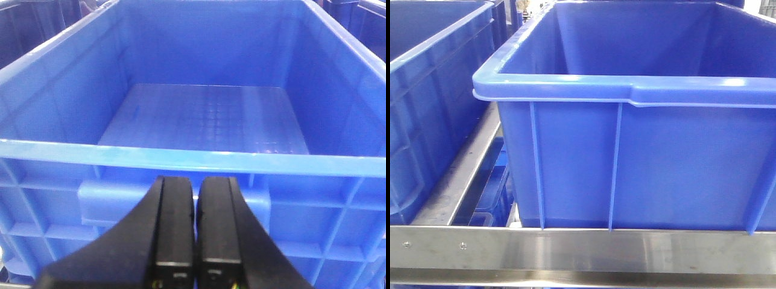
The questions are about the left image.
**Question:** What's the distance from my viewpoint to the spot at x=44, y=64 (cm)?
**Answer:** It's roughly 27.8cm from the lens.

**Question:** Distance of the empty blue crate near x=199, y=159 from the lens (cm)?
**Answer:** Somewhere near 16.0cm.

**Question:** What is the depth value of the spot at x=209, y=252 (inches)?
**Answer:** The depth is 2.9in.

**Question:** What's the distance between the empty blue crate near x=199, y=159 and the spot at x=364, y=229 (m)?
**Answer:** Best guess: 0.115m.

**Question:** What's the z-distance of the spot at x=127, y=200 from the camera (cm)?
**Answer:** 17.8cm from the camera.

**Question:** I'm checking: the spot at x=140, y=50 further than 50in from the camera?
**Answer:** no

